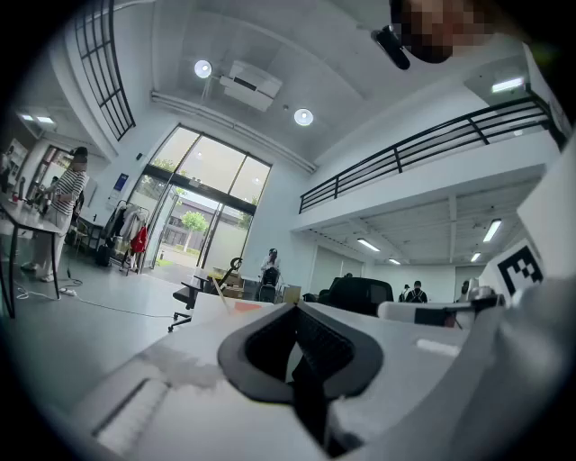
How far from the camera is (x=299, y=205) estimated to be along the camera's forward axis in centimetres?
427.9

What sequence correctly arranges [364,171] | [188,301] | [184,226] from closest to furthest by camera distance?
[188,301] → [364,171] → [184,226]

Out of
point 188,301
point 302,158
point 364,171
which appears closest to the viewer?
point 188,301

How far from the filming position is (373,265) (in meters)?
5.424

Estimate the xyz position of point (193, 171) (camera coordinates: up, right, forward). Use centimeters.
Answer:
(171.9, -266.8, 302.8)

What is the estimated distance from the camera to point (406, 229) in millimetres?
2607

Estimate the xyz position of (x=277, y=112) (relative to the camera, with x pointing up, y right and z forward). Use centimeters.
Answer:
(368.4, -43.5, 328.3)

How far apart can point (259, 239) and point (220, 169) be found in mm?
2340

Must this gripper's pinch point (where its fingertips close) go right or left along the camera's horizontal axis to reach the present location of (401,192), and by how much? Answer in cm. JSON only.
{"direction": "right", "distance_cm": 153.0}

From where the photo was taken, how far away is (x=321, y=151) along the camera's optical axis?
12.308ft

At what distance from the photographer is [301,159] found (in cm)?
403.5

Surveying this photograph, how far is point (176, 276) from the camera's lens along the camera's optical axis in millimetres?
2770

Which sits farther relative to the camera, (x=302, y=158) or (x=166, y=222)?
(x=302, y=158)

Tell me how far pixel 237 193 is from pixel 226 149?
5.097ft

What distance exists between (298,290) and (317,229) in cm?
193.5

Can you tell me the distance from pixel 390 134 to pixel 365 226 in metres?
2.059

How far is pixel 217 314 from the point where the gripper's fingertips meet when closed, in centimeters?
82.5

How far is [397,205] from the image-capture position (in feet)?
5.607

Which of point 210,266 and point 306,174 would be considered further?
point 306,174

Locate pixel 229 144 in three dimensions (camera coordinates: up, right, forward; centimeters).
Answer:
(282.0, -196.7, 356.2)

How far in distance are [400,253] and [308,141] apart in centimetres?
497.4

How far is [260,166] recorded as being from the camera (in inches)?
161.20

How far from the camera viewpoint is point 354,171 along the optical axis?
9.036ft

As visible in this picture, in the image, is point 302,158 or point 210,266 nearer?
point 210,266

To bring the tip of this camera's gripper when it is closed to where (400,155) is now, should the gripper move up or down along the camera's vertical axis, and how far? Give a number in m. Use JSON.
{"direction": "up", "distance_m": 1.462}

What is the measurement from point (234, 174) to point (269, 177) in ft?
3.477

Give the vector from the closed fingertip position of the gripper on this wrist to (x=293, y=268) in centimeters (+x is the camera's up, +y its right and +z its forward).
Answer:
(-95.8, 4.6, 381.3)
